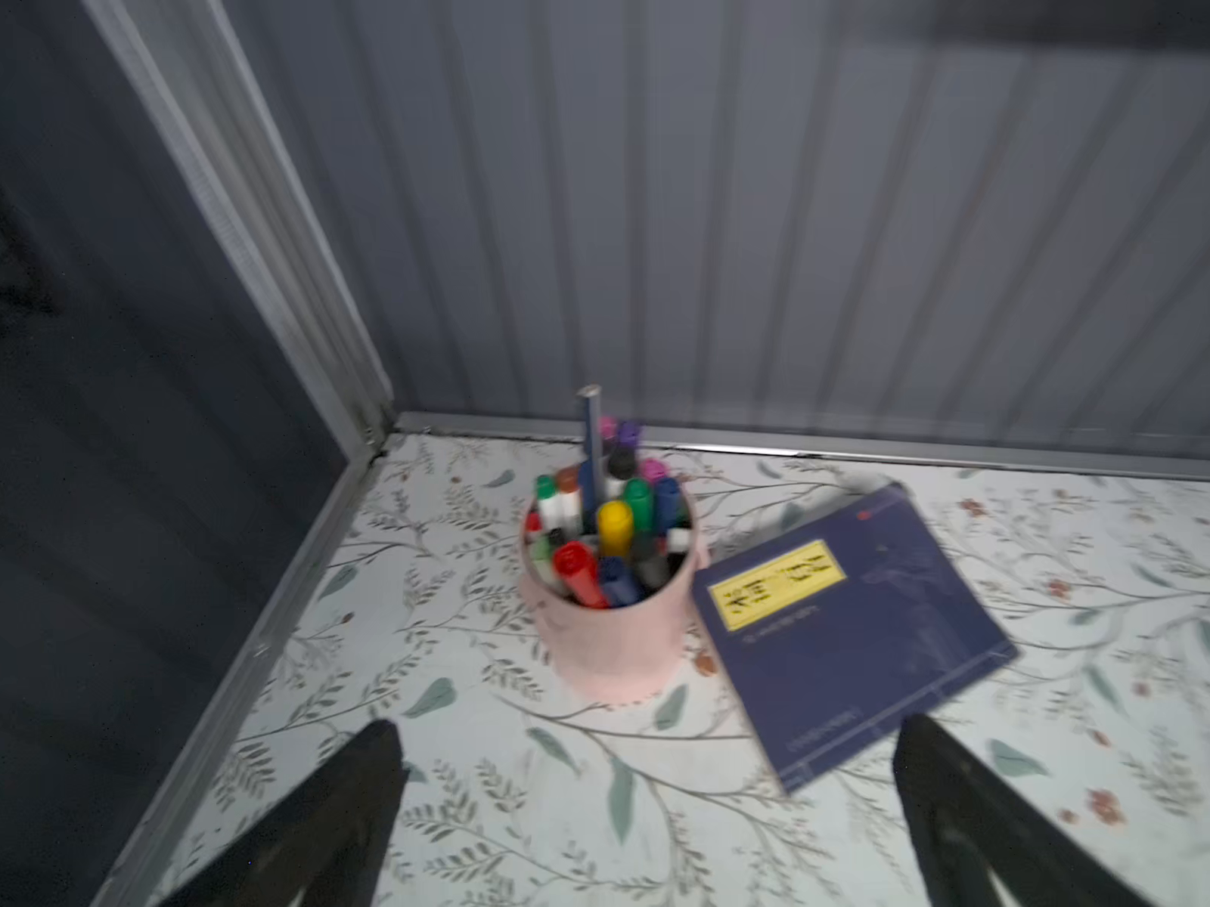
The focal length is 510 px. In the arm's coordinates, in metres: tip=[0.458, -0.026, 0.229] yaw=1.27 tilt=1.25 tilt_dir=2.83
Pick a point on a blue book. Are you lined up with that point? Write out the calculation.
Blue book: pixel (850, 628)
Where the gripper would land if it went straight down: (644, 893)
Offset right in the picture ≈ 0.134 m
Offset up in the picture ≈ 0.123 m
Picture right, in the arm's axes = (cos(yaw), sin(yaw)) = (cos(1.27), sin(1.27)) = (0.296, 0.955)
Picture up, in the arm's axes = (-sin(yaw), cos(yaw)) = (-0.955, 0.296)
Move = offset right × picture right + offset up × picture up = 0.134 × (0.296, 0.955) + 0.123 × (-0.955, 0.296) = (-0.078, 0.164) m
Target = tip + move = (0.458, -0.026) + (-0.078, 0.164) = (0.380, 0.138) m
Length of the move = √((-0.078)² + 0.164²) = 0.182 m
Lined up (within 0.02 m)? 0.182 ≥ 0.02, so no
